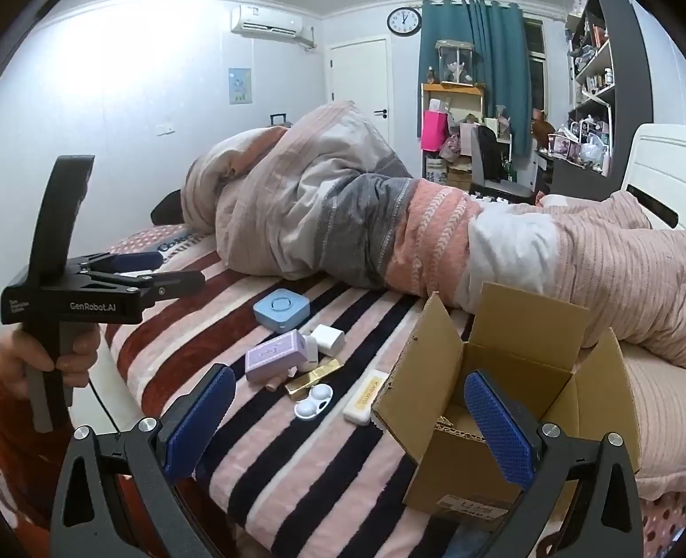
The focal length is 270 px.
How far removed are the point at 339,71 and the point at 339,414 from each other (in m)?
3.823

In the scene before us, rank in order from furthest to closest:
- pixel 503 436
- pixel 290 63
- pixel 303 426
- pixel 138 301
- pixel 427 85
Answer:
pixel 290 63 > pixel 427 85 > pixel 303 426 > pixel 138 301 > pixel 503 436

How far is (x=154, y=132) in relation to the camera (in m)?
1.644

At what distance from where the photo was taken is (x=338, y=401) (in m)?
0.332

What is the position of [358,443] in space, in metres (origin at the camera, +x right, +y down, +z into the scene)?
(0.017, 0.189, 0.276)

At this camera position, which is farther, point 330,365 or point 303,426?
point 330,365

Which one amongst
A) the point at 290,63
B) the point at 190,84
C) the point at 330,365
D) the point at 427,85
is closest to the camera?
the point at 330,365

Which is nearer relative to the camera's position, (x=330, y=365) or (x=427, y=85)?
(x=330, y=365)

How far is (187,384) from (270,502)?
8.68 inches

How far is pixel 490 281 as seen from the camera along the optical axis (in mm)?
363

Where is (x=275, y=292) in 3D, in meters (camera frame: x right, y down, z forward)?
(-0.127, 0.024, 0.503)

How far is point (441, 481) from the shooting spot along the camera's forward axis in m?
0.143

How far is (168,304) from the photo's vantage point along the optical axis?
0.518 meters

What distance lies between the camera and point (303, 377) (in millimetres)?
349

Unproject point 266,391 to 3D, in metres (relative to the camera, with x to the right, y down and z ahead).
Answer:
(-0.106, 0.154, 0.344)

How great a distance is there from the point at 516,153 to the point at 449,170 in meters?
0.742

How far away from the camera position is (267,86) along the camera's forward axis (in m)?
2.366

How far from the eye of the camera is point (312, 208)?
0.446m

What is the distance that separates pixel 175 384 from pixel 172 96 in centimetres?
249.1

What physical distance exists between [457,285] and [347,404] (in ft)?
0.810

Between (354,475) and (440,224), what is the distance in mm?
377

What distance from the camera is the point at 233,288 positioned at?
562mm

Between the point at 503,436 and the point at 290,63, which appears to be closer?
the point at 503,436
